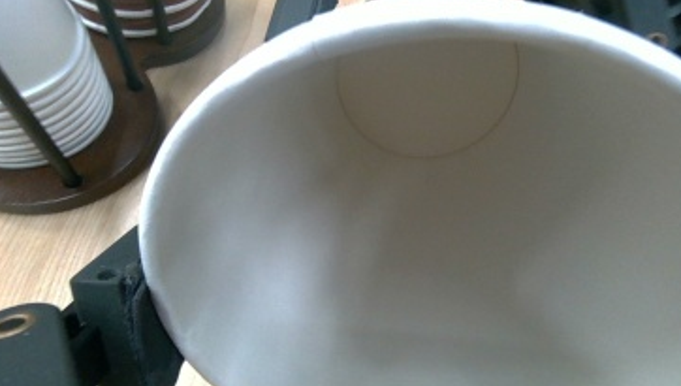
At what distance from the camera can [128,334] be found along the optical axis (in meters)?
0.06

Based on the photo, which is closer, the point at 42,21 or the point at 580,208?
the point at 580,208

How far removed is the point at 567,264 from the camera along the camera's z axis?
0.08 meters

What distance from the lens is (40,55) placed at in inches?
6.53

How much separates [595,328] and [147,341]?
0.08 meters

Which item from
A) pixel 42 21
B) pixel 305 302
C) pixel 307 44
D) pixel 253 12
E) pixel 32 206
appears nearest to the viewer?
pixel 307 44

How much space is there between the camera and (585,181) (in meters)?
0.08

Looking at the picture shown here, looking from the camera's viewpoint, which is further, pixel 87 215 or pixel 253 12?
pixel 253 12

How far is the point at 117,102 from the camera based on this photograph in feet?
0.74

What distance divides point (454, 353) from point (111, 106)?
0.21m

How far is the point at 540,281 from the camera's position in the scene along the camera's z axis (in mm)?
84

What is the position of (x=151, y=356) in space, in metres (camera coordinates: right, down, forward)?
(-0.031, 0.027, 0.067)

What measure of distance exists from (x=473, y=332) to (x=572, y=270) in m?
0.03

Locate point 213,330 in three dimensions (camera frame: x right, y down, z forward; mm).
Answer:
(-23, 25, 74)

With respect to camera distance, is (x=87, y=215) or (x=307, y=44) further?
(x=87, y=215)

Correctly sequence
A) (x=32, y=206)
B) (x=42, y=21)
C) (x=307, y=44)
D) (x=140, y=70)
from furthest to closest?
1. (x=140, y=70)
2. (x=32, y=206)
3. (x=42, y=21)
4. (x=307, y=44)

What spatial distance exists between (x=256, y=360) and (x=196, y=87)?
0.700 feet

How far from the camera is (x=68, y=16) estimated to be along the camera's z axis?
0.18m

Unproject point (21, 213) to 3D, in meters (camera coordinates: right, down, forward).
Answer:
(-0.152, 0.010, 0.199)

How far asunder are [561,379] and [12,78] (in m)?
0.20

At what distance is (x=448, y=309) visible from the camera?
3.63 inches

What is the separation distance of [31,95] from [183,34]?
4.21 inches

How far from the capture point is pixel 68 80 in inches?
7.13
